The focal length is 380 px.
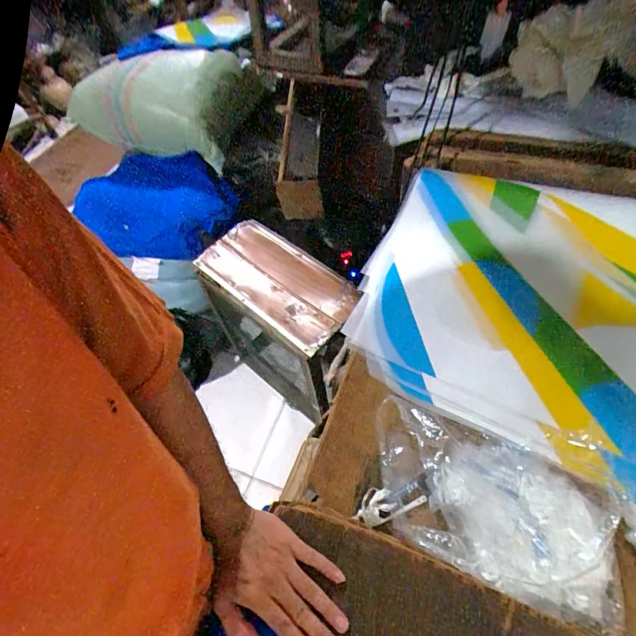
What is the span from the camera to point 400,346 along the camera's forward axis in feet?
2.06

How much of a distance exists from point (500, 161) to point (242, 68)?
91.1cm

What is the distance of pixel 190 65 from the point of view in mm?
1170

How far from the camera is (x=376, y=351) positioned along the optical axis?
0.63 metres

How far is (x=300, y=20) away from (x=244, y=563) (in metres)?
1.50

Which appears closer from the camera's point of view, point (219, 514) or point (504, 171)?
point (219, 514)

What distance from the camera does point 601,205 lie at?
2.250 feet

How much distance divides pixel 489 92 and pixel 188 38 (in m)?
0.98

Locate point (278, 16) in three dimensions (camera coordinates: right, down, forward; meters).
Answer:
(-0.144, -1.096, 1.380)

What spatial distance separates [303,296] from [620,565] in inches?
29.69

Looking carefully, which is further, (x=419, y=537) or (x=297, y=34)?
(x=297, y=34)

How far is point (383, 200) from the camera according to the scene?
3.922 feet

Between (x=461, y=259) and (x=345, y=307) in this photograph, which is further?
(x=345, y=307)

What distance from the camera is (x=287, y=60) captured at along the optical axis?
47.29 inches

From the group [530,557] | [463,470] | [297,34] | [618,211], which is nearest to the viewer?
[530,557]

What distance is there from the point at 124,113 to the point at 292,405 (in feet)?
3.83

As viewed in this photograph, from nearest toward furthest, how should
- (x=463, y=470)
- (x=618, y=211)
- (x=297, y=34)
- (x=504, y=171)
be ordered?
(x=463, y=470)
(x=618, y=211)
(x=504, y=171)
(x=297, y=34)

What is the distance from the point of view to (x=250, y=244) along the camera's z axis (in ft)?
3.61

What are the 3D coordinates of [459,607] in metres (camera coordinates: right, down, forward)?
(0.157, 0.322, 0.423)

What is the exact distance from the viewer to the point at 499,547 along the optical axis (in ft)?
1.56

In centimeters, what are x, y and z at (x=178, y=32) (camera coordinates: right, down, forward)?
(-45.8, -93.7, 124.5)

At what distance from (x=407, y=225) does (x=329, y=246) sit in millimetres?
736

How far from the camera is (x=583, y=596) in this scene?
44.1 cm
